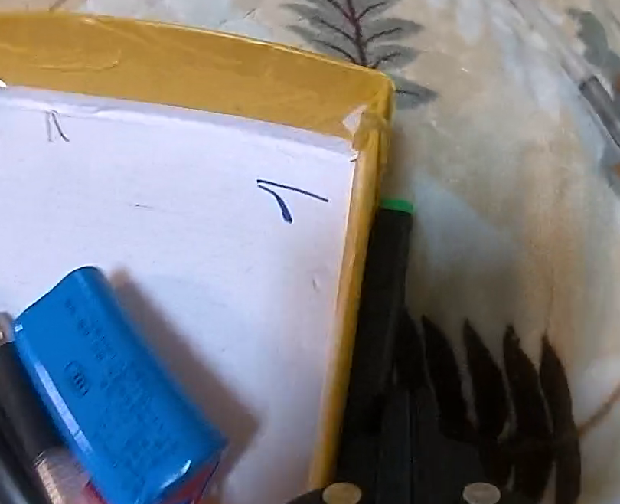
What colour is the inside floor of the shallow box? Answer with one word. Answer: White
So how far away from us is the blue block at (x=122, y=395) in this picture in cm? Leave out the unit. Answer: 10.6
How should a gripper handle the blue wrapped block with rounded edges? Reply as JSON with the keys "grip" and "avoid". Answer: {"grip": "gently, across its sides", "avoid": "puncturing or crushing the wrapping"}
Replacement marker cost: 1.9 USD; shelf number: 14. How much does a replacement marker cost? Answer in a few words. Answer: 1.9 USD
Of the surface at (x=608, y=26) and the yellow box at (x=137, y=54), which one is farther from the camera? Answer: surface at (x=608, y=26)
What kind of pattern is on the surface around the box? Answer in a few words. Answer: Leaves or plants
